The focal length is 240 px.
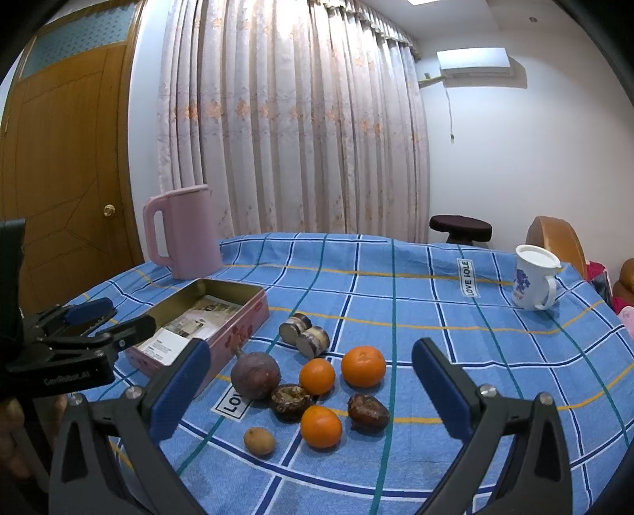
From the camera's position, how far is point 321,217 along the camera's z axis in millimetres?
1605

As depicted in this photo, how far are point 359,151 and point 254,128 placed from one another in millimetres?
824

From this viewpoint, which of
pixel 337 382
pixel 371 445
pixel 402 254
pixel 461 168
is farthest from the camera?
pixel 461 168

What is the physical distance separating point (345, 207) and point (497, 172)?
66.65 inches

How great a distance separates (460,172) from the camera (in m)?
2.054

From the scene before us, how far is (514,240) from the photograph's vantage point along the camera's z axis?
1.783 metres

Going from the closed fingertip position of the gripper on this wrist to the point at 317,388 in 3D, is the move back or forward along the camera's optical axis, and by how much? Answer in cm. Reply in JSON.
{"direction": "forward", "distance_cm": 8.8}

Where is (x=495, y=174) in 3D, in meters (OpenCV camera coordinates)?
(1.855, -0.964, 1.753)

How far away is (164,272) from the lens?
56.4 centimetres

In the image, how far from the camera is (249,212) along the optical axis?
1.230m

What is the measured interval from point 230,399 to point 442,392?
0.711 feet

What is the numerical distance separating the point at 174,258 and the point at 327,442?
0.521 metres

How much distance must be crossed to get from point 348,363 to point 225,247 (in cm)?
53.1

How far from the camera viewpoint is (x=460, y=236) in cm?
180.2

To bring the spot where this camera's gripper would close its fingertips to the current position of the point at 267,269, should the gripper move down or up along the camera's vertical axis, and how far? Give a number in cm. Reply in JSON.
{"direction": "up", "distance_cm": 4.0}

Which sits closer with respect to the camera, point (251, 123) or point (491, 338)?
point (491, 338)

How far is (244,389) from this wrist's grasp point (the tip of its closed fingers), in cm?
12.4

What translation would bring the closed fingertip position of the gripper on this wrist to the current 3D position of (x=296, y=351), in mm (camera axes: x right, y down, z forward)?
(-17, 65, 168)

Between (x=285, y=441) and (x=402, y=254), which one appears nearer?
(x=285, y=441)

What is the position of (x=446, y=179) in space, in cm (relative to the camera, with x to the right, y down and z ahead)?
(148.5, -99.4, 219.5)

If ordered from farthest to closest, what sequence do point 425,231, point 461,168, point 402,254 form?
point 425,231 > point 461,168 > point 402,254

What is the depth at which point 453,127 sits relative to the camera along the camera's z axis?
1903 millimetres

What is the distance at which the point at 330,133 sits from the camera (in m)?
1.384

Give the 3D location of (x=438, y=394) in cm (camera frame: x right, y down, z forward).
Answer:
(5.2, 4.9, 7.8)

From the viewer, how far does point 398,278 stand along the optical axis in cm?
45.6

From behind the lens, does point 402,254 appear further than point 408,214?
No

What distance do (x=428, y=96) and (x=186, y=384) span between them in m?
3.032
